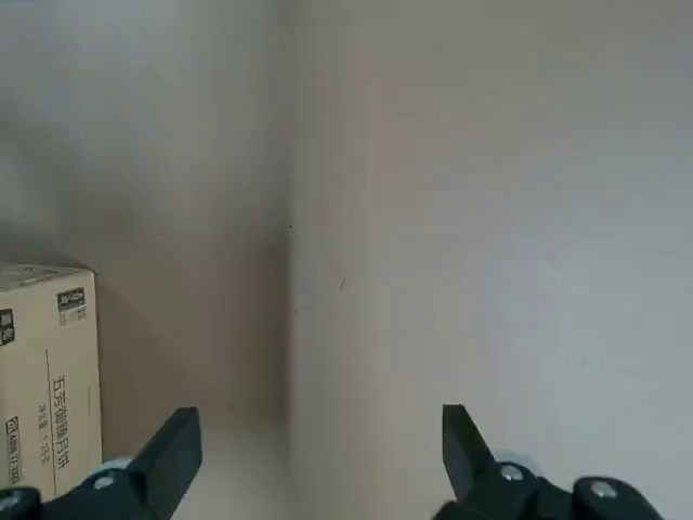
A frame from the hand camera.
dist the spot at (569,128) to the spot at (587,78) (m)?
0.060 metres
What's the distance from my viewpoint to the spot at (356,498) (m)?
0.592 metres
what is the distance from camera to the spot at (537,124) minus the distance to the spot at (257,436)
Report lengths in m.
-0.080 metres
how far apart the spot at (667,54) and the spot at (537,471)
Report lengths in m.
0.546 metres
